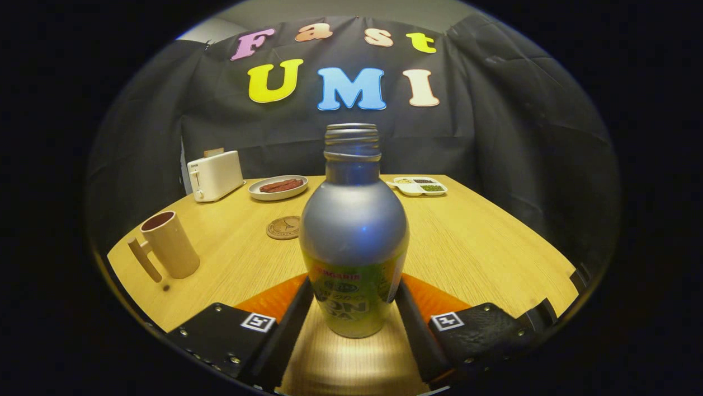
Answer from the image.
Input: Give the 3D distance separating the surface at [466, 284] and the surface at [489, 134]. Answer in metres. A rough figure will do. Number only.
Output: 0.75
Input: Of the bottle at pixel [353, 230] and the table at pixel [468, 247], which lies nearer to the camera?
Output: bottle
Input: State how much farther from the camera the surface at [489, 134] is than the surface at [264, 321]. Answer in metres. A rough figure will do. Number only.
Output: 0.52
Input: What's the distance to the surface at [207, 141] from the camera position? Answer in metres. A rough figure will do. Number only.
Output: 0.78
Input: Say the depth of the surface at [339, 205]. Answer in metres. A rough figure will do. Number only.
Output: 0.09
